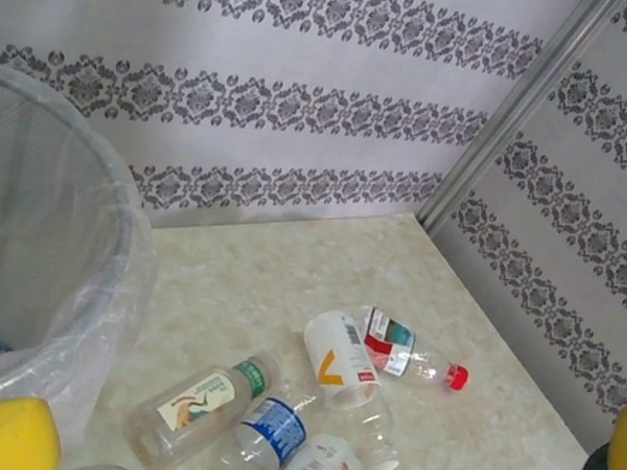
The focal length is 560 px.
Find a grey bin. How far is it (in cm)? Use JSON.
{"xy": [19, 228], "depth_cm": 42.7}
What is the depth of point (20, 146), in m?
0.39
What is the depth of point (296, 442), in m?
0.55
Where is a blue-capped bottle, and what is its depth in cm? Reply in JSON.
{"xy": [251, 455], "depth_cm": 52.3}
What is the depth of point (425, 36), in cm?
69.6
